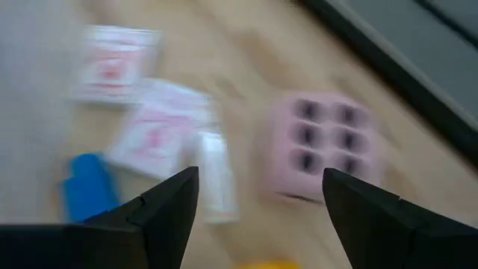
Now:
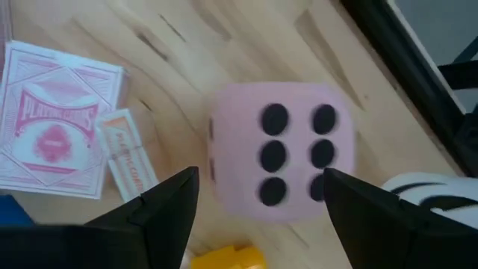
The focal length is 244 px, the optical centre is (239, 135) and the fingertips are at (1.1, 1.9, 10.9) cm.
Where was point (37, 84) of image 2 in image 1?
[158, 101]
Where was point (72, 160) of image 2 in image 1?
[165, 149]
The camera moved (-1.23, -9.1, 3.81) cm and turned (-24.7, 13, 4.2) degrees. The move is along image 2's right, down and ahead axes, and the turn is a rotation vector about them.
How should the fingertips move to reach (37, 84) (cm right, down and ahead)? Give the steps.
In image 1: (158, 101)
Lens distortion: small
Without the rotation = (158, 101) rotated by (24.7, -13, -4.2) degrees = (59, -24)
Shift in y = -24 - 84 = -108 px
Pixels from centre = -24 - 135 = -159 px
Depth = (focal length · move down - pixels from centre · move ahead) / shift = (244 · (-9.1) - (-159) · 3.81) / (-108) = (-2220.4 - (-605.79)) / (-108) = -1614.61 / (-108) = 15.0 cm
Right of the camera ≈ -12.6 cm
Down from the camera ≈ -3.1 cm
Offset = (right, down, depth) - fingertips = (-12.6, -3.1, 15.0) - (1.1, 1.9, 10.9) = (-13.7, -5.0, 4.1) cm
Between the fingers? no
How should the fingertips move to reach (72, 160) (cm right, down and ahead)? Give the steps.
In image 1: (165, 149)
Lens distortion: small
Without the rotation = (165, 149) rotated by (24.7, -13, -4.2) degrees = (87, 43)
Shift in y = 43 - 160 = -117 px
Pixels from centre = 43 - 135 = -92 px
Depth = (focal length · move down - pixels from centre · move ahead) / shift = (244 · (-9.1) - (-92) · 3.81) / (-117) = (-2220.4 - (-350.52)) / (-117) = -1869.88 / (-117) = 16.0 cm
Right of the camera ≈ -11.1 cm
Down from the camera ≈ 1.7 cm
Offset = (right, down, depth) - fingertips = (-11.1, 1.7, 16.0) - (1.1, 1.9, 10.9) = (-12.2, -0.2, 5.1) cm
Between the fingers? no
